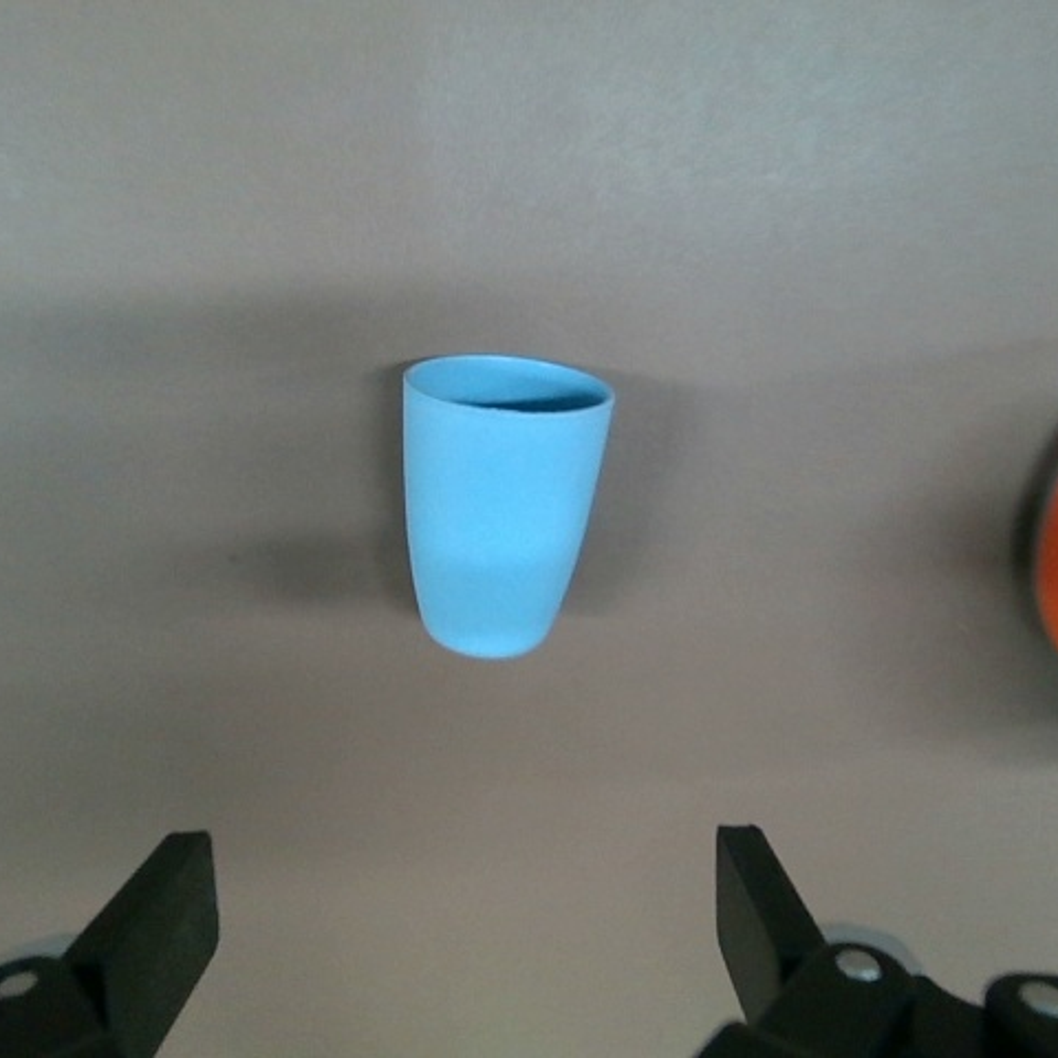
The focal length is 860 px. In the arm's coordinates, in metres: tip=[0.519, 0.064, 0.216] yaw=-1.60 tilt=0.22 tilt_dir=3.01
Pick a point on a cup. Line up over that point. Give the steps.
Cup: pixel (499, 505)
Where the gripper would land: (498, 559)
Gap right in the picture ≈ 0.001 m
Gap up in the picture ≈ 0.021 m
Picture right, in the arm's axes = (cos(yaw), sin(yaw)) = (cos(-1.60), sin(-1.60)) = (-0.029, -1.000)
Picture up, in the arm's axes = (-sin(yaw), cos(yaw)) = (1.000, -0.029)
Move = gap right · picture right + gap up · picture up = 0.001 · (-0.029, -1.000) + 0.021 · (1.000, -0.029) = (0.021, -0.002) m
Target = tip + move = (0.519, 0.064) + (0.021, -0.002) = (0.540, 0.062) m
Length of the move = √(0.021² + (-0.002)²) = 0.021 m
Lined up before the move (within 0.02 m)? 0.021 ≥ 0.02, so no
